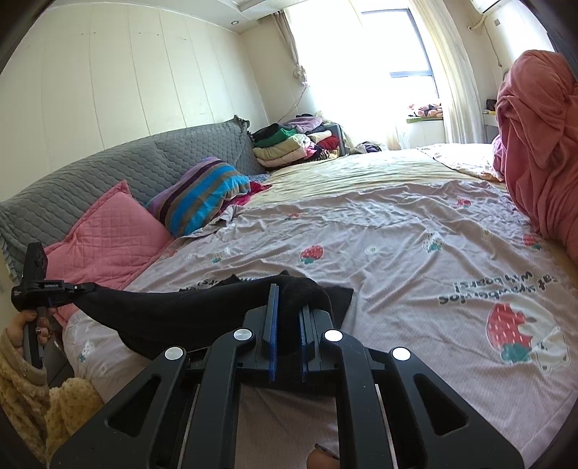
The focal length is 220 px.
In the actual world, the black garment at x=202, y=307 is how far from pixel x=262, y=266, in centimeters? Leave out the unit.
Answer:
38.4
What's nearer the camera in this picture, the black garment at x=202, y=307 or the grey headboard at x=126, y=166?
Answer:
black garment
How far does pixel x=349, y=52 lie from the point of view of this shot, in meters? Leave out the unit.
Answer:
1.983
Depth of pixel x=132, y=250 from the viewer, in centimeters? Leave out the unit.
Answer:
75.8
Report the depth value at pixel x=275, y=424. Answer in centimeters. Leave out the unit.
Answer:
19.1
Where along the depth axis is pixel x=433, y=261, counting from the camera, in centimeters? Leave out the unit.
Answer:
36.4
